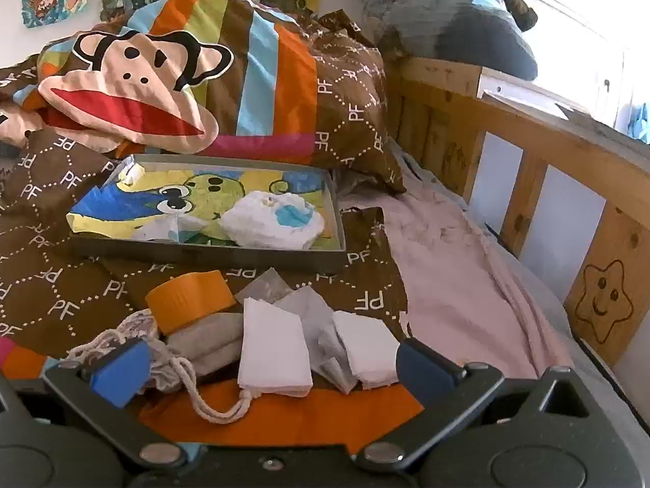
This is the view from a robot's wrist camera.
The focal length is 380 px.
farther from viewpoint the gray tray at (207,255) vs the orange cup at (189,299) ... The gray tray
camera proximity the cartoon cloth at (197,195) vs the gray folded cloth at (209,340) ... The gray folded cloth
